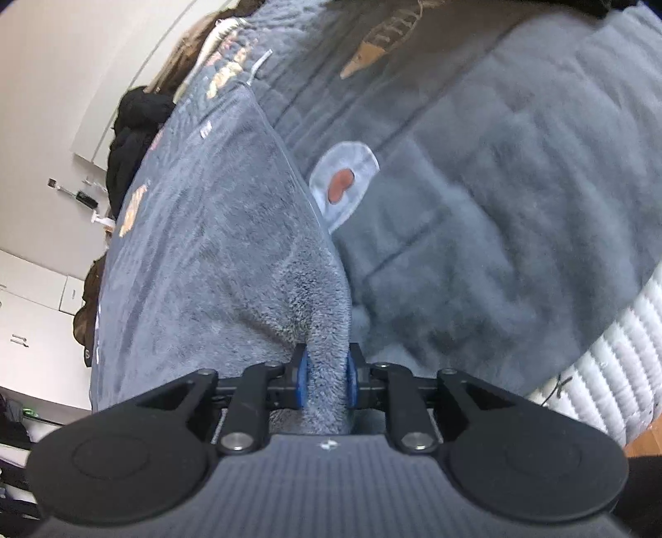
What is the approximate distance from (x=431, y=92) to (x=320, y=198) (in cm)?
10.8

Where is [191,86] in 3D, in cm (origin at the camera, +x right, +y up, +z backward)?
(-57.0, 79.6, -100.8)

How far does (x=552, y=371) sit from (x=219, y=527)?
0.431ft

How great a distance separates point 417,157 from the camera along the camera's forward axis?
15.9cm

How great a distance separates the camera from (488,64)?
0.136 m

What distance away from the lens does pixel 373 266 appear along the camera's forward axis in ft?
0.529

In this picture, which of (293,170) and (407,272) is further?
(293,170)

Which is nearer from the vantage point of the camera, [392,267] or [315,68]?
[392,267]

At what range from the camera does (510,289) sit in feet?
0.380

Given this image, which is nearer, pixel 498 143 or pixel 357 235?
pixel 498 143

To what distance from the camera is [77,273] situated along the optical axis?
1959mm

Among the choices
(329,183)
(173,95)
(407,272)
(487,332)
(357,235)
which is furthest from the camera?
(173,95)

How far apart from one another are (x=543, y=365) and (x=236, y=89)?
0.638 metres

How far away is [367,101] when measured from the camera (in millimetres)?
206

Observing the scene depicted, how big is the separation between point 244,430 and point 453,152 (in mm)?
153

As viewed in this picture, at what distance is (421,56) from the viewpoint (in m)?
0.179

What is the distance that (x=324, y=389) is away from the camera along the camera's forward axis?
0.117 metres

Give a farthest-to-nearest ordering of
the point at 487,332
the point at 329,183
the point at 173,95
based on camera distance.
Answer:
1. the point at 173,95
2. the point at 329,183
3. the point at 487,332

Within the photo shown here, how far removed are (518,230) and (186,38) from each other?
1.634 m

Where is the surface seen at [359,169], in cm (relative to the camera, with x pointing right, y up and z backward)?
(2.0, 7.1, -19.3)

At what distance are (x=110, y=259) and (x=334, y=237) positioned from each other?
1039mm

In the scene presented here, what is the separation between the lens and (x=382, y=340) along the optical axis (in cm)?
15.1

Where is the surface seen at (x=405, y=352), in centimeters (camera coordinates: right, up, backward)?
(3.7, -3.6, -14.3)
